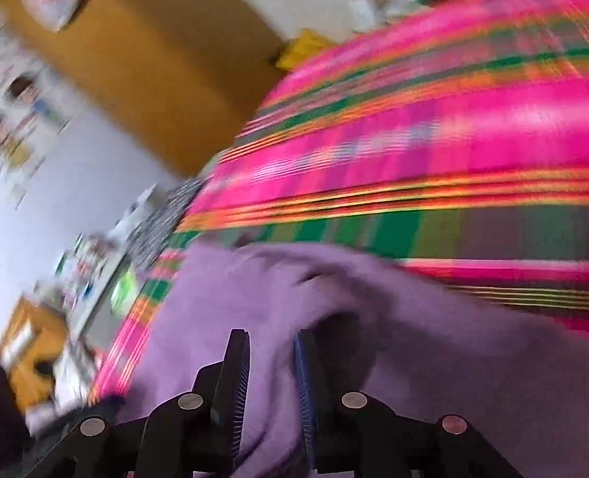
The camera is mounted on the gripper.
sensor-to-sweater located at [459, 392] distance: 10 cm
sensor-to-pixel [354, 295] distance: 14 cm
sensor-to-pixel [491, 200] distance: 15 cm
